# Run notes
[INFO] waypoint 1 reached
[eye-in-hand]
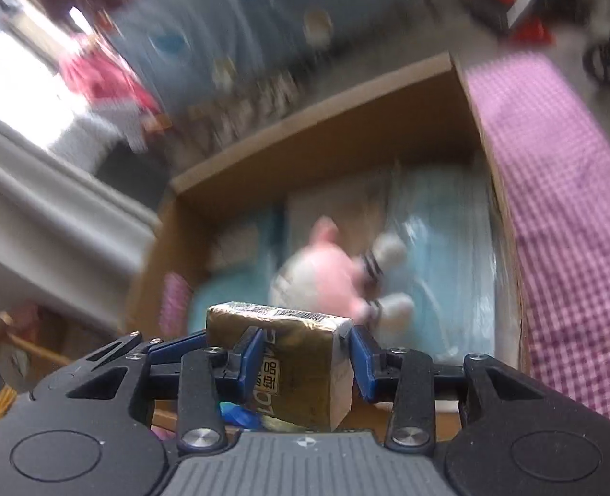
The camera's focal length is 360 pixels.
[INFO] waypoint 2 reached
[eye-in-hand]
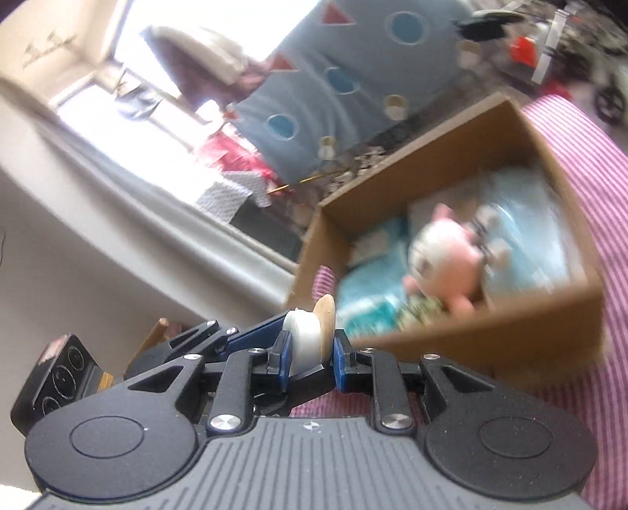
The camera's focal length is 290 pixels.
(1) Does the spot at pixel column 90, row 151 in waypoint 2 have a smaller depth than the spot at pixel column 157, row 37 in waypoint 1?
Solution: Yes
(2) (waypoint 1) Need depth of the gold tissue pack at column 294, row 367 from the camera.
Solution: 5.0 inches
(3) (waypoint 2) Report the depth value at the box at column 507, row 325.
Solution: 6.3 inches
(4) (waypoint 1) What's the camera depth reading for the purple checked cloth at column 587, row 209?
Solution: 9.3 inches
